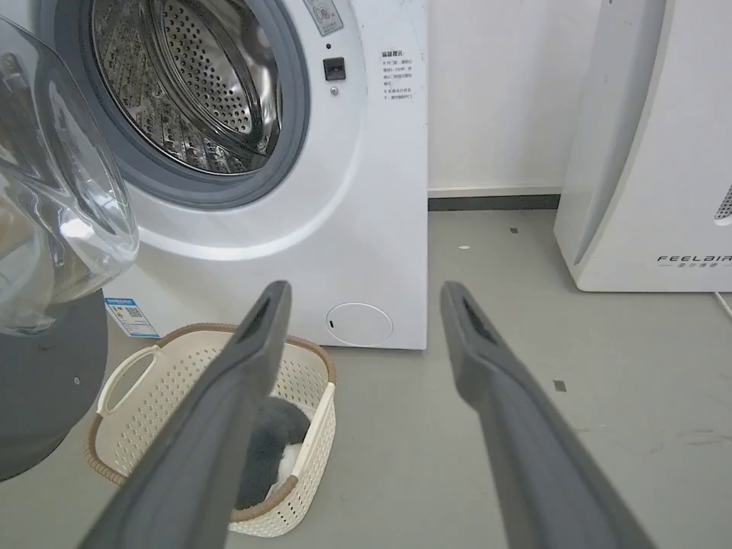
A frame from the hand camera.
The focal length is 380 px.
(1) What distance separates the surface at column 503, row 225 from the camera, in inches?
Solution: Roughly 38.2 inches.
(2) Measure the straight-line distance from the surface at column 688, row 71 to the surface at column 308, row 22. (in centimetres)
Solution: That's roughly 47.4 centimetres.
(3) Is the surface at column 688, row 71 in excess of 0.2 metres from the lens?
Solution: yes
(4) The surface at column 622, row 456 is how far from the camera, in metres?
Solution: Its depth is about 0.521 metres.
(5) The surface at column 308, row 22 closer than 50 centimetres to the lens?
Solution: yes
